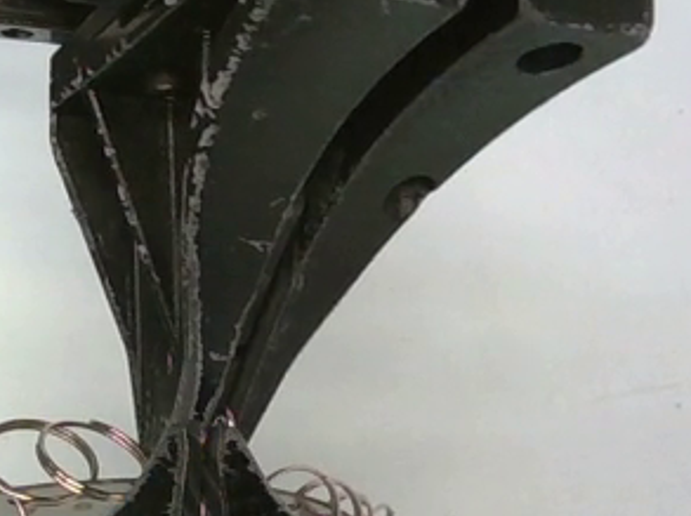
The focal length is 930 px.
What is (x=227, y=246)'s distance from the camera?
147mm

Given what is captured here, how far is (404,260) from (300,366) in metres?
0.088

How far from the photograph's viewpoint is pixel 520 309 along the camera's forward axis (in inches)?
19.83

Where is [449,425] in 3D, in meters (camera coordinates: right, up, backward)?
(0.049, -0.082, -0.455)

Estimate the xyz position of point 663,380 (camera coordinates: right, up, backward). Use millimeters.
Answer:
(168, -67, -516)

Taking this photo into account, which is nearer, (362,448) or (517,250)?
(362,448)

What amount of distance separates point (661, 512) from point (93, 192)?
0.388 metres

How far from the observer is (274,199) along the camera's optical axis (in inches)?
5.57

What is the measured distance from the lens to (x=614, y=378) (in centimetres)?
50.5

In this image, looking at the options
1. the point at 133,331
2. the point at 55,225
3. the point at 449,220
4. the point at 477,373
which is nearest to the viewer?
the point at 133,331

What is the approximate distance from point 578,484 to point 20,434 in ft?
0.888

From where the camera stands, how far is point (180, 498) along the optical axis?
4.14 inches

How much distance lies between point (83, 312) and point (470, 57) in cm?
32.3

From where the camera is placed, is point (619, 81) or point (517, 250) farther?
point (619, 81)

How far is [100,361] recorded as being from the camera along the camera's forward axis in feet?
1.320

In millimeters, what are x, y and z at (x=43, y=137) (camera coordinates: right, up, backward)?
(-149, 60, -447)

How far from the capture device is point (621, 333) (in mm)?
521

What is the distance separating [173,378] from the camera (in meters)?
0.169

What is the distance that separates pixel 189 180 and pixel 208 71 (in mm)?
19

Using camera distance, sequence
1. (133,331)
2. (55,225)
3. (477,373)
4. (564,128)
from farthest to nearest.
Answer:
(564,128) > (477,373) > (55,225) > (133,331)

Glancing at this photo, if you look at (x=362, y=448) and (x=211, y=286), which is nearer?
(x=211, y=286)

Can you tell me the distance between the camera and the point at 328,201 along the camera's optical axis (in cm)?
14.8
